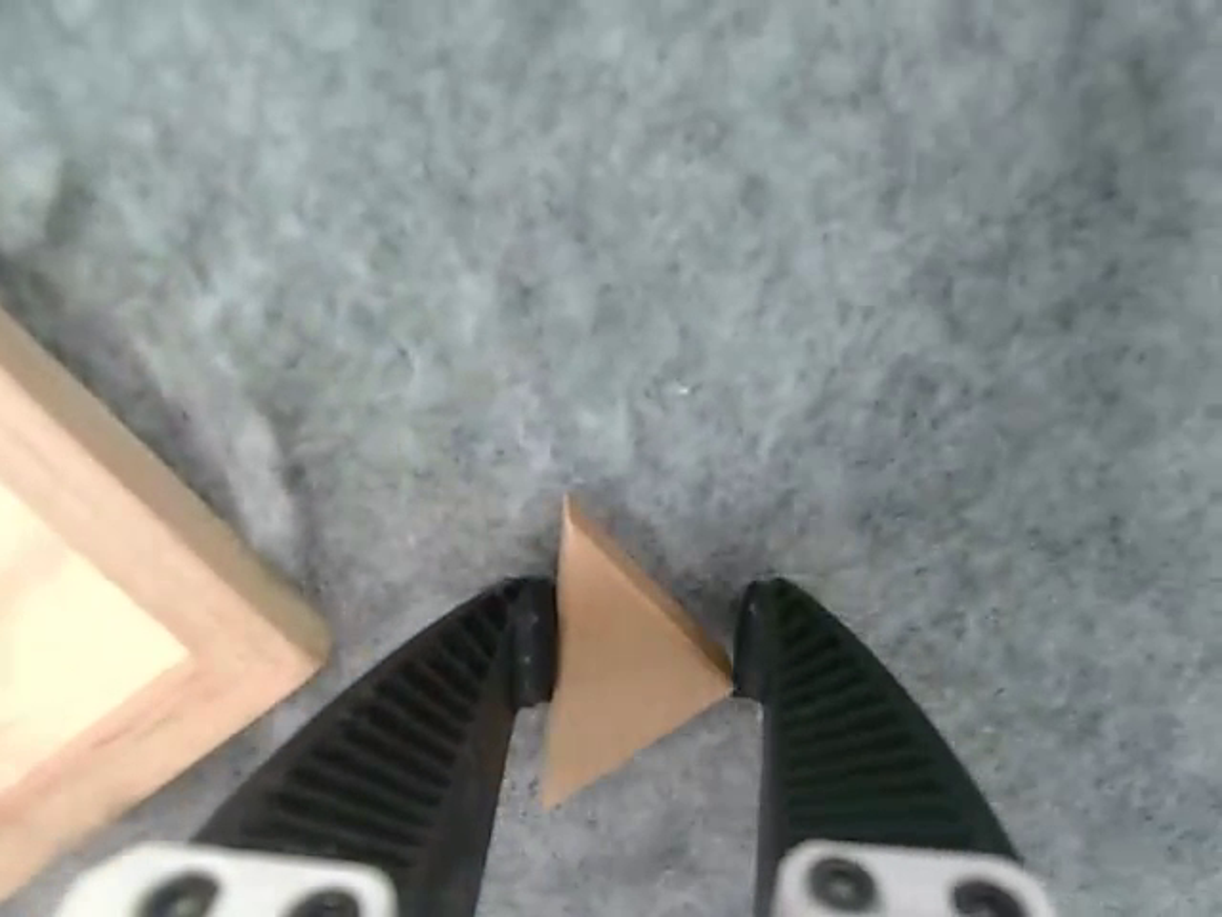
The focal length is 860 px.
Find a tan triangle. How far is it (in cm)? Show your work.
Pixel: (617, 667)
Endpoints: (558, 652), (730, 665)
Span in the image = √((730 − 558)² + (665 − 652)²) = 172 px
True span ≈ 2.3 cm
Distance from the camera = focal length × true span ÷ span in the image = 860 × 2.3 ÷ 172 = 11.5 cm
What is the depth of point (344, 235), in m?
0.097
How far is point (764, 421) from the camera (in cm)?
11.0
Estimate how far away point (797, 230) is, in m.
0.102
